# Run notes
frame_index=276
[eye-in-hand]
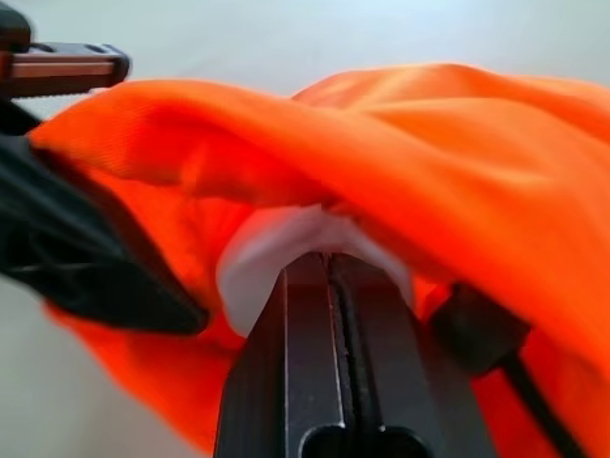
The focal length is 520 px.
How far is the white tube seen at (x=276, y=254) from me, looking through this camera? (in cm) Roughly 9.4 cm
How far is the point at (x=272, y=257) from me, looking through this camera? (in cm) Roughly 9.4 cm
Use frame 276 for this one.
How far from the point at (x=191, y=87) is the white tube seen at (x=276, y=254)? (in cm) Roughly 3.3 cm
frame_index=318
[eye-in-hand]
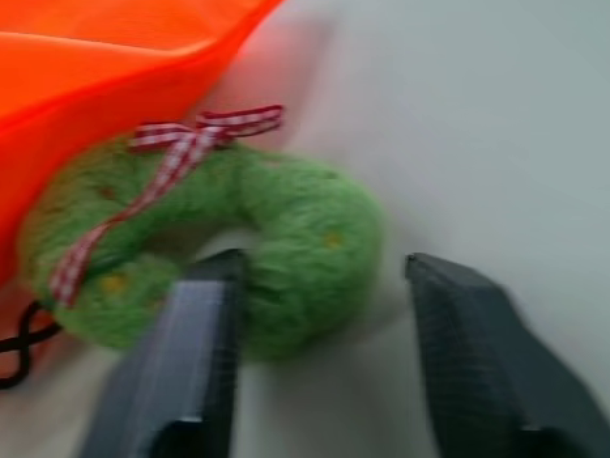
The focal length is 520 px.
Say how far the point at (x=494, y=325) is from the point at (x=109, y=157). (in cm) Roughly 8.3 cm
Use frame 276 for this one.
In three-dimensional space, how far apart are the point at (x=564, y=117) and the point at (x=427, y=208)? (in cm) Roughly 7.6 cm
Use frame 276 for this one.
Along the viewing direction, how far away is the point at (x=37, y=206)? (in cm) Roughly 9.4 cm
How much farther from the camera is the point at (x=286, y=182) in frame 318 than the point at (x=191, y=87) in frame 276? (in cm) 2.0 cm
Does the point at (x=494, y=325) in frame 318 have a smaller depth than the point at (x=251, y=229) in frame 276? Yep
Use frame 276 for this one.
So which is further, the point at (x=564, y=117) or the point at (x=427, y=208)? The point at (x=564, y=117)
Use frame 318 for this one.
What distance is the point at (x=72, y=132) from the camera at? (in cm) Roughly 10.5 cm
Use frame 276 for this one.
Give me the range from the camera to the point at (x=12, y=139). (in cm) Roughly 10.2 cm
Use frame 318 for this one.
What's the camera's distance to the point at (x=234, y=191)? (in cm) Roughly 11.0 cm
